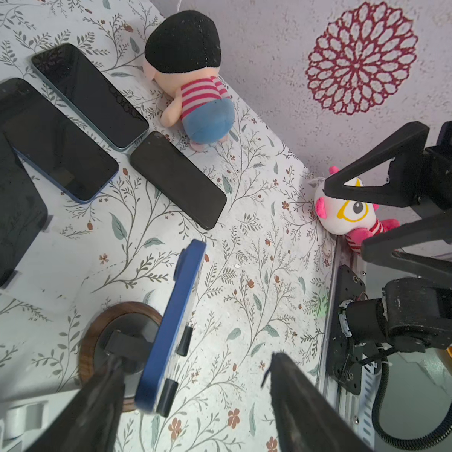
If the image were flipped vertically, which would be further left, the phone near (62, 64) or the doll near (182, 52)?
The phone.
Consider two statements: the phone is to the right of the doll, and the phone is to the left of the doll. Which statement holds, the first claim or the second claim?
The second claim.
